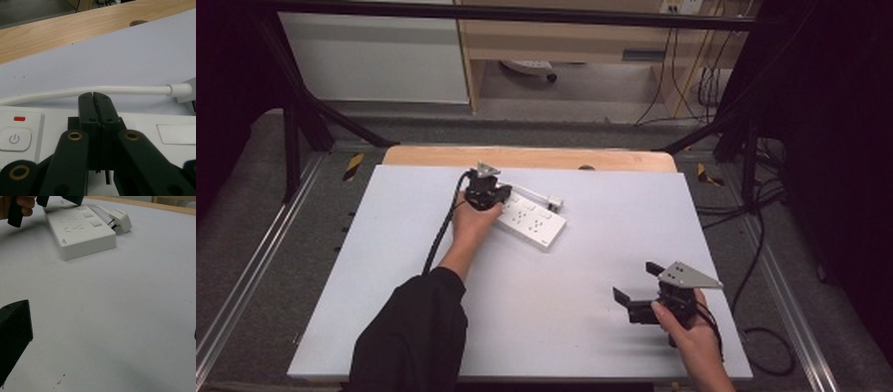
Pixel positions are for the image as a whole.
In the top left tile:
Please tell me the depth of the power button at (14, 139) as seen from the camera.
[a] 9 centimeters [b] 18 centimeters [c] 33 centimeters [d] 62 centimeters
=> [a]
Between pixel (108, 142) and pixel (165, 67), which is further from where the shot was taken?
[a] pixel (108, 142) [b] pixel (165, 67)
=> [b]
Give me the depth of pixel (127, 150).
[a] 6 centimeters [b] 3 centimeters [c] 4 centimeters
=> [a]
So how much further back is pixel (153, 65) than pixel (58, 123), then?
[a] 19 centimeters [b] 10 centimeters
=> [b]
What is the direct line distance between pixel (165, 67) and the power button at (14, 139)?
[a] 17 centimeters [b] 116 centimeters [c] 32 centimeters [d] 61 centimeters
=> [a]
Pixel (58, 123) from pixel (153, 65), distance?
[a] 43 centimeters [b] 24 centimeters [c] 14 centimeters
=> [c]
